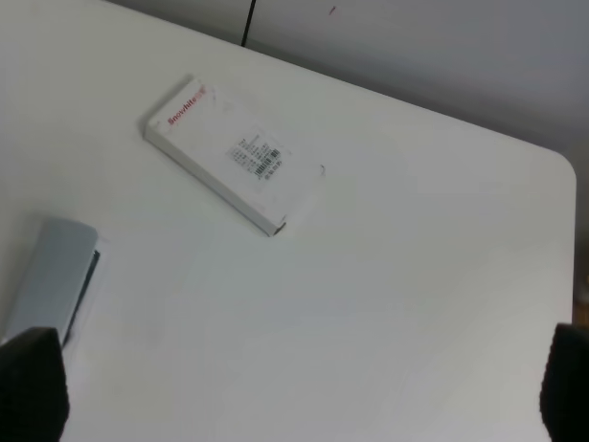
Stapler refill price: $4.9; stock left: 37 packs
What's the spatial distance between the flat white box @ x=233, y=155 and the spot at pixel x=397, y=173?
177 millimetres
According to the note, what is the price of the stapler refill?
$4.9
From the camera, how far is the flat white box @ x=233, y=155?
517 millimetres
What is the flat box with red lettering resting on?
A white tabletop
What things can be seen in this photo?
A white table, a small white box, a grey block-like object and two dark gripper tips
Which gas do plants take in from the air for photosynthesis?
Carbon dioxide
Find the depth of the spot at pixel x=398, y=76.
638 millimetres
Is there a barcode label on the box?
Yes
